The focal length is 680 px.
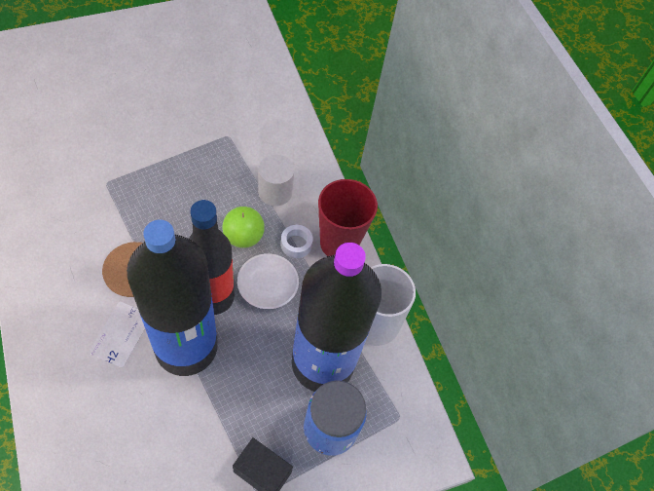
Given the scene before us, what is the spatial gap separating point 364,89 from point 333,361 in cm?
151.1

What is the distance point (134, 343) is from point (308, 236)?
0.974 ft

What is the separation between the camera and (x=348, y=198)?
99.5 centimetres

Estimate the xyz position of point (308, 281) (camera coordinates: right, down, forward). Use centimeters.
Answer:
(-2.0, 3.8, 73.1)

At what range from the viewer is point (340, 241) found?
3.164 ft

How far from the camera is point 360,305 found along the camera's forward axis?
71.3 cm

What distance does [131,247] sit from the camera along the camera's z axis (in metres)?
1.000

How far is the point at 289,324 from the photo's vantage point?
96.8cm

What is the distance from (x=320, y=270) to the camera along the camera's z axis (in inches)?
28.21

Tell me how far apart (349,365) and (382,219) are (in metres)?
1.121

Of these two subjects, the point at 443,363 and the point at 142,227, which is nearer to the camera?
the point at 142,227

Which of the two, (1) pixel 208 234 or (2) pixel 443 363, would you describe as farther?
(2) pixel 443 363

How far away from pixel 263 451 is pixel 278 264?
282 mm

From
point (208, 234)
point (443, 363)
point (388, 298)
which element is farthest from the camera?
point (443, 363)

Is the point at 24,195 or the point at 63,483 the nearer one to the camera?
the point at 63,483

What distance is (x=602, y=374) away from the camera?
3.694 feet

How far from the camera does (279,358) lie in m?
0.942

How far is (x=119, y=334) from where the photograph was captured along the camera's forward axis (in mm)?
938

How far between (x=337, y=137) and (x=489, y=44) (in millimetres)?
911

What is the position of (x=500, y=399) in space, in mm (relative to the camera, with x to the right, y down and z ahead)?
(383, 341, 1516)

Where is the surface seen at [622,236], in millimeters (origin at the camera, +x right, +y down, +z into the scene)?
(424, -13, 994)

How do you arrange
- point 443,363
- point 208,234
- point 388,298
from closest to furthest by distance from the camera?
1. point 208,234
2. point 388,298
3. point 443,363

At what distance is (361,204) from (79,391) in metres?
0.469
